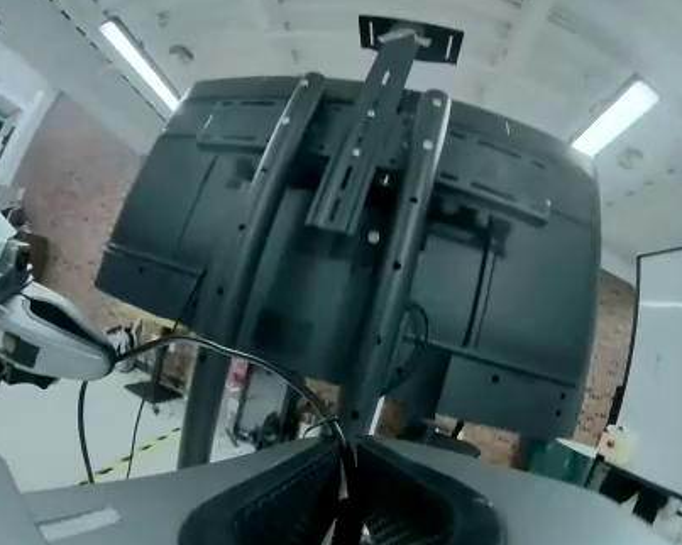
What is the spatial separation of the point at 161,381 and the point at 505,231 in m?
2.850

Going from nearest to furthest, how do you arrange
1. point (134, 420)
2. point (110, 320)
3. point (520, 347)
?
point (520, 347) → point (134, 420) → point (110, 320)

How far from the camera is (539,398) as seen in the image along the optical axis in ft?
1.096

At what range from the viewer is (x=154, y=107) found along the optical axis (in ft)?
8.163

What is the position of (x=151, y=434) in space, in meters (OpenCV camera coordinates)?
(-1.311, 1.043, 1.284)

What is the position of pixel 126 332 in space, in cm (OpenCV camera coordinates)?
(-219.9, 53.2, 211.4)

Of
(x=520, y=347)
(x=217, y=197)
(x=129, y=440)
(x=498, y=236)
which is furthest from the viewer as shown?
(x=129, y=440)

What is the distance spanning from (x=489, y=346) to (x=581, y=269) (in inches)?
10.67

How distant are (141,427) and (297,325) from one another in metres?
1.879

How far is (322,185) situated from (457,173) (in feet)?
0.701

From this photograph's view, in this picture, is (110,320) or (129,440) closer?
(129,440)

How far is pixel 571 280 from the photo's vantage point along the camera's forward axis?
1.312 ft

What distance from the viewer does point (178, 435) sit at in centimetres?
139.3

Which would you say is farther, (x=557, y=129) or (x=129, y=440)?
(x=557, y=129)

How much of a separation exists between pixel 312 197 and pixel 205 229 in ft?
0.776

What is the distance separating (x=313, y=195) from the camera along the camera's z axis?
460 millimetres

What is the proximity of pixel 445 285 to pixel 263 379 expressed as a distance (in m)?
1.765

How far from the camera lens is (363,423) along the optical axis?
26.3 centimetres

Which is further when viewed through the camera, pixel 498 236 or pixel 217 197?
pixel 217 197

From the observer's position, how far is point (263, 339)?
0.399 m

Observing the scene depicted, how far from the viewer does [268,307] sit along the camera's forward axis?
16.23 inches

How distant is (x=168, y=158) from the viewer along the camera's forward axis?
582mm

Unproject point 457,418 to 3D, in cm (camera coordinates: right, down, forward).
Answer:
(18.7, 22.8, 33.9)
